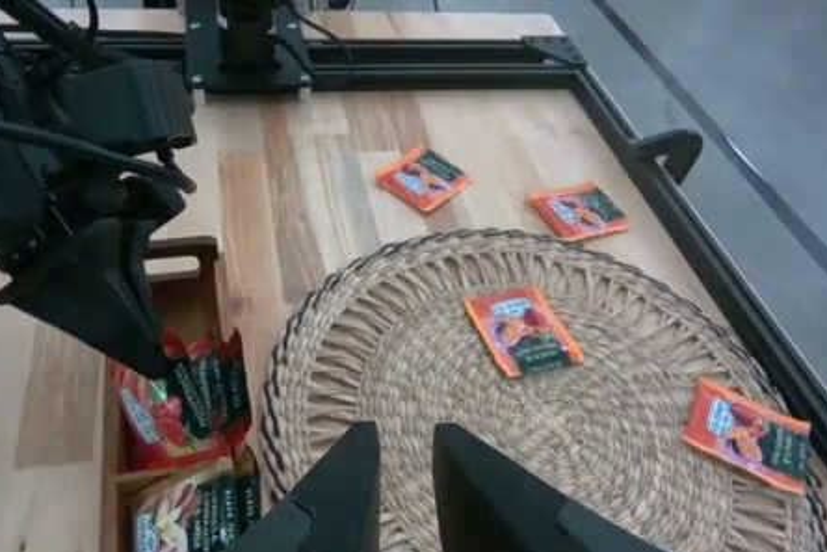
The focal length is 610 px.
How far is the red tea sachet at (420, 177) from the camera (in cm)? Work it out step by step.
Actual size ~ 6.4 cm
Edges: (397, 161), (451, 198)
Size in the image = sqrt((451 - 397)**2 + (198 - 161)**2) = 65 px
Depth = focal length * actual size / size in the image = 610 * 6.4 / 65 = 60.1 cm
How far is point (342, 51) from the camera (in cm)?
65.7
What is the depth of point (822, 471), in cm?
41.3
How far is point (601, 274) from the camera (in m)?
0.506
